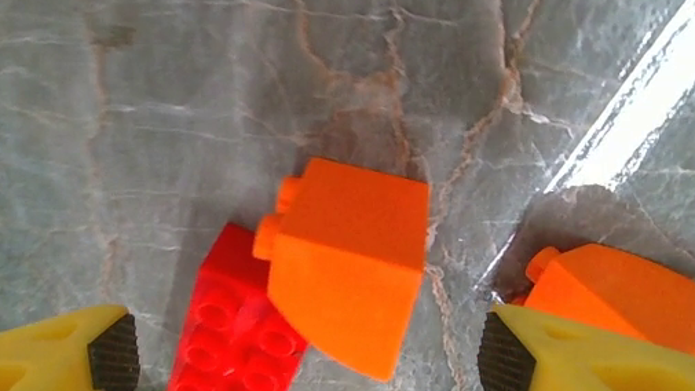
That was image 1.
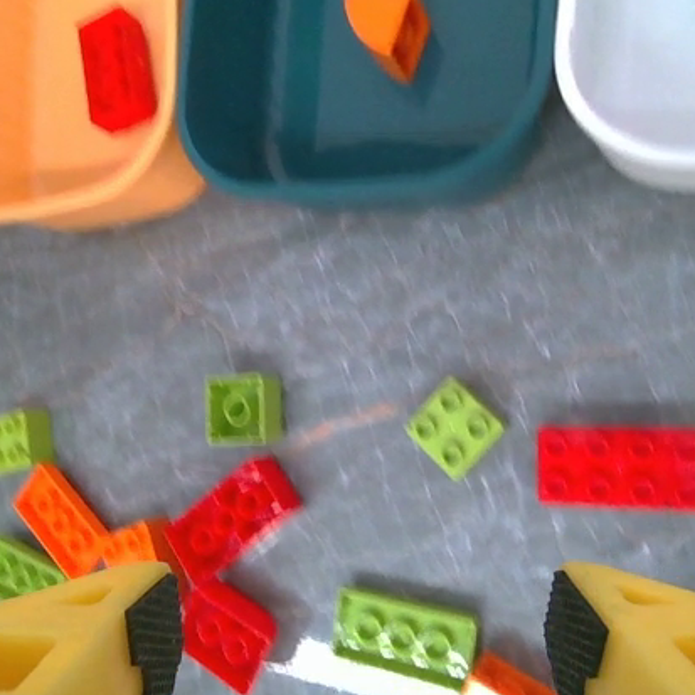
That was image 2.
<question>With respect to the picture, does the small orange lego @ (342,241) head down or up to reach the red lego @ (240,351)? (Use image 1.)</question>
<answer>down</answer>
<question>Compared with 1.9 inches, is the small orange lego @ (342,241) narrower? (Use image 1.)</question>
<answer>yep</answer>
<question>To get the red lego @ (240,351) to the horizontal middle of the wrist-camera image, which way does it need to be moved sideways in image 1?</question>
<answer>right</answer>
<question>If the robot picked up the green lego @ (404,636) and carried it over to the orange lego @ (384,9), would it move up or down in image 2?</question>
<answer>up</answer>
